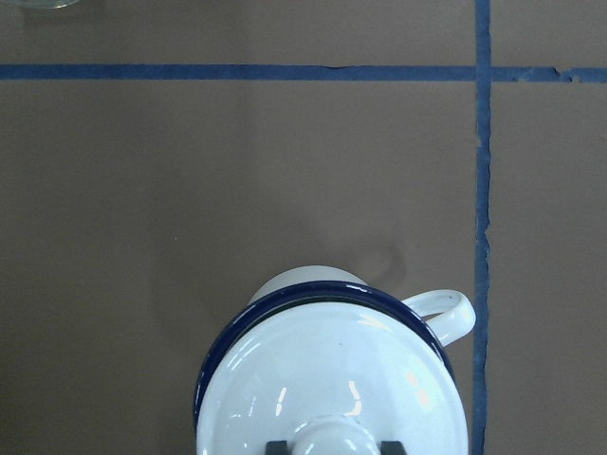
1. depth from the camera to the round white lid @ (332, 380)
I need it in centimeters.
Its depth is about 15.2 centimeters.
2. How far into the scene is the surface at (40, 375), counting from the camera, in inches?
Its depth is about 11.2 inches.
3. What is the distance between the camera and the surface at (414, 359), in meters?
Roughly 0.158 meters.
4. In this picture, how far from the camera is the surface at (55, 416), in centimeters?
Its depth is about 28.5 centimeters.
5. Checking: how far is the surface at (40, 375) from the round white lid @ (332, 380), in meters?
Approximately 0.228 meters.
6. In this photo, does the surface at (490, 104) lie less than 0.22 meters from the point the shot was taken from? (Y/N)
N.
